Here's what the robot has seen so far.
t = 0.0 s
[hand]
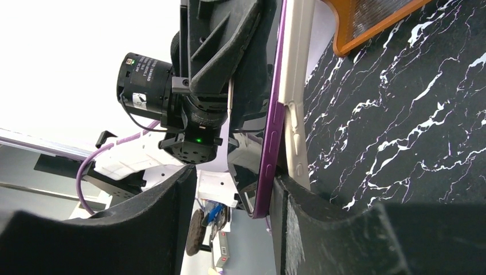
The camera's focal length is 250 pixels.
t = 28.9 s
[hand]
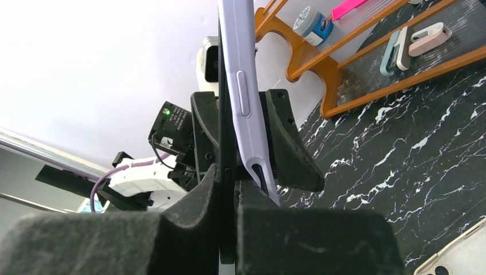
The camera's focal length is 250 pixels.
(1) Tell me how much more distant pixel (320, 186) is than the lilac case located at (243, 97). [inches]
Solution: 4 in
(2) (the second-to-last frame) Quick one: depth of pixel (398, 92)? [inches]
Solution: 16 in
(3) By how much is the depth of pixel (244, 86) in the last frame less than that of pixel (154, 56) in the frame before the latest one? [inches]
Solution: 21 in
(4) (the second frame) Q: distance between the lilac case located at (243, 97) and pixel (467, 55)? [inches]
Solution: 19 in
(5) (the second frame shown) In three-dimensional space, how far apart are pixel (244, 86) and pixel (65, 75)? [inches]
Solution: 32 in
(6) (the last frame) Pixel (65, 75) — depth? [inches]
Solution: 28 in
